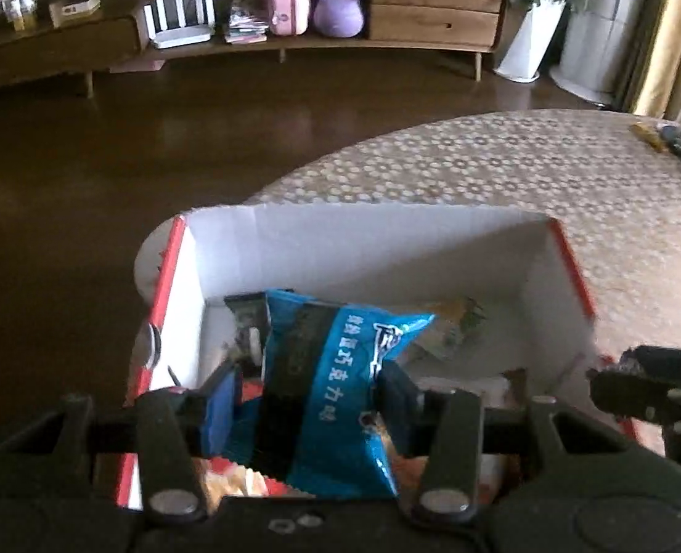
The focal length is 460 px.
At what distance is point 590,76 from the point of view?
1607 mm

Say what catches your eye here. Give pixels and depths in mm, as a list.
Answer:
- blue snack bag (328,386): 133 mm

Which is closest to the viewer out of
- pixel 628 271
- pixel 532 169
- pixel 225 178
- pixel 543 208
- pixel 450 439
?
pixel 450 439

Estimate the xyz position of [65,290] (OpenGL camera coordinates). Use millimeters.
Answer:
(-681, -40, -996)

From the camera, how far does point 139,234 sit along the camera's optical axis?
1.120 m

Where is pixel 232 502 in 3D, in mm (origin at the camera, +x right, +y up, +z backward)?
(-16, -34, -62)

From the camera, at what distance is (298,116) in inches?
57.17

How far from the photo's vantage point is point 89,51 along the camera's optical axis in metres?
1.365

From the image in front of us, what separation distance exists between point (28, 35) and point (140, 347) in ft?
5.647

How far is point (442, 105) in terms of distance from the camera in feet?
5.051

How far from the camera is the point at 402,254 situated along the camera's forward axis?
343 mm

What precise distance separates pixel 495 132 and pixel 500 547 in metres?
0.603

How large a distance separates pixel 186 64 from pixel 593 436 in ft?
6.405

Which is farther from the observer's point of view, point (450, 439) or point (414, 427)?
point (414, 427)

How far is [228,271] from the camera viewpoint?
13.69 inches

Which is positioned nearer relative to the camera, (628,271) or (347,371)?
(347,371)

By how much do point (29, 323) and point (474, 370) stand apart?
40.82 inches

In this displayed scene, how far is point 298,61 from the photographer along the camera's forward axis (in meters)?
1.680
